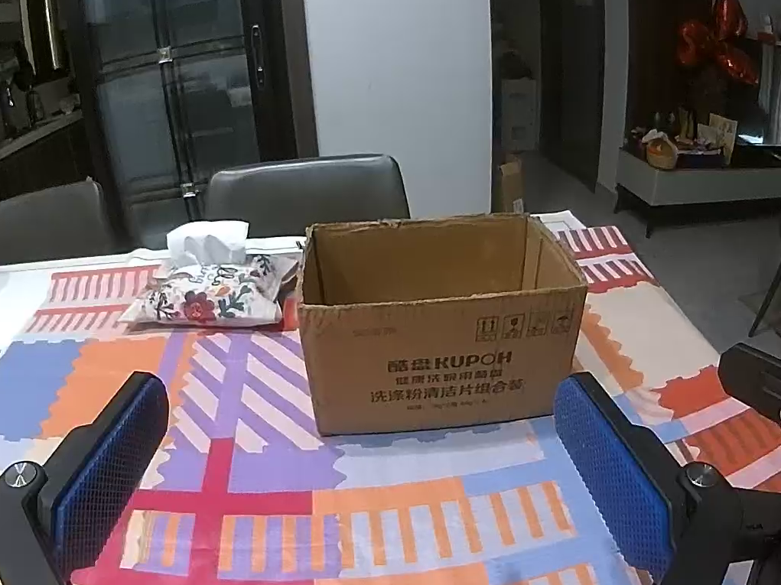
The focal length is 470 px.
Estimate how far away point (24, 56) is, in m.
2.55
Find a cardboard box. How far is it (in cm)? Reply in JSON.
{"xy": [427, 324], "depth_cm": 35.0}
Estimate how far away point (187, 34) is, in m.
1.43
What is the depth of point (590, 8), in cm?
246.9
